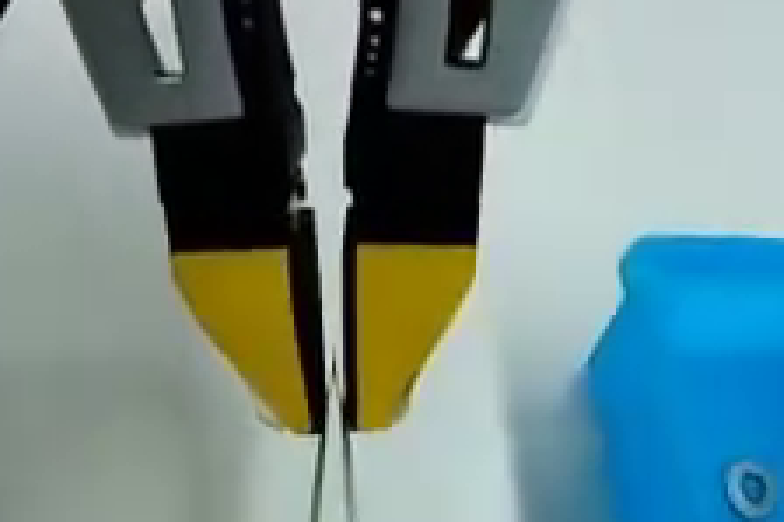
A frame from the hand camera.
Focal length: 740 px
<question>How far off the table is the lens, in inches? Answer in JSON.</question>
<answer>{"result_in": 7.5}</answer>
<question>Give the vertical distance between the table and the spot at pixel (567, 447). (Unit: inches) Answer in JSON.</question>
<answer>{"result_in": 0.0}</answer>
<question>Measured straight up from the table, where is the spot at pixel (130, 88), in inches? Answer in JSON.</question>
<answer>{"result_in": 4.6}</answer>
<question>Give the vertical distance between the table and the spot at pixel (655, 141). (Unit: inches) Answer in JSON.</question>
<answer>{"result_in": 0.0}</answer>
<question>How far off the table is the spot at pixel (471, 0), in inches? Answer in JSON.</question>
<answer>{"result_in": 5.2}</answer>
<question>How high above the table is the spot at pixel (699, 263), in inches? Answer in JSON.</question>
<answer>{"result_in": 1.9}</answer>
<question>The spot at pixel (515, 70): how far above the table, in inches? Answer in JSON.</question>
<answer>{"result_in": 4.9}</answer>
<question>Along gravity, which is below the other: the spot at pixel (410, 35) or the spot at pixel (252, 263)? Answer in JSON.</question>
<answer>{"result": "spot at pixel (252, 263)"}</answer>
